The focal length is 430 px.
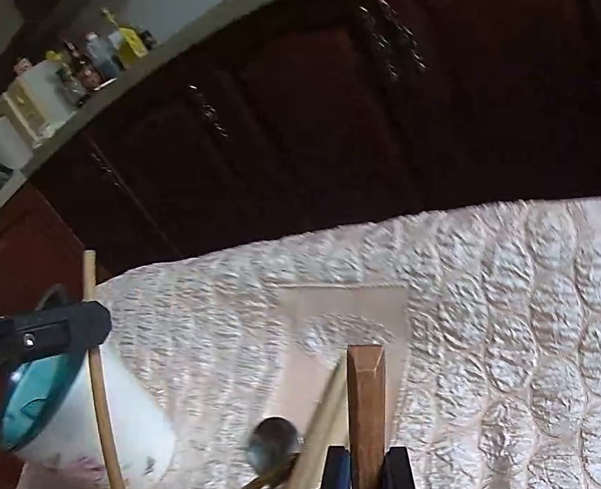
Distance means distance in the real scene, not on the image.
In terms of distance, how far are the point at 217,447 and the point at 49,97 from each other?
151.9cm

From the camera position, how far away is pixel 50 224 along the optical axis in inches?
50.35

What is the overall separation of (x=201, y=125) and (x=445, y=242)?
808mm

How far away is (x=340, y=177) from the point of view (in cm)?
93.4

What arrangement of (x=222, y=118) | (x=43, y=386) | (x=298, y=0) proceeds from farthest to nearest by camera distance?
(x=222, y=118) → (x=298, y=0) → (x=43, y=386)

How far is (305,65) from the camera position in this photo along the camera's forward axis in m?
0.78

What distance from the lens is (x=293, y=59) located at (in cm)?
77.8

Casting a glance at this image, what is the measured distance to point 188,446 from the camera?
0.975 feet

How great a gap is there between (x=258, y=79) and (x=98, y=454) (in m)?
0.75

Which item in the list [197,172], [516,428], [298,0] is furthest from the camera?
[197,172]

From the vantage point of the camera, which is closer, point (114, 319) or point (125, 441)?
point (125, 441)

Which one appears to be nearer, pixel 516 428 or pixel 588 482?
pixel 588 482

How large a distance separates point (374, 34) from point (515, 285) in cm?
62.4

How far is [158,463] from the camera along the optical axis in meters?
0.29

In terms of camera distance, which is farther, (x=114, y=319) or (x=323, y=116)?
(x=323, y=116)

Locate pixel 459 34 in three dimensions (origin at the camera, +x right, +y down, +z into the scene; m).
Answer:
(0.250, -0.376, 0.645)

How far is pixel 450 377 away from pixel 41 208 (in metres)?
1.43

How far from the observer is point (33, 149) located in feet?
4.44

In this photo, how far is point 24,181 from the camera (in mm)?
1213

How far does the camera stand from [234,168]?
1004 millimetres

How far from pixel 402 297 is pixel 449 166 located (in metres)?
0.64

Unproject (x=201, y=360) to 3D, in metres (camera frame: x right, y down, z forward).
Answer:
(-0.086, 0.095, 0.349)

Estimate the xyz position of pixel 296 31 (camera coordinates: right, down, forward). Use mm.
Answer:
(-20, -402, 737)
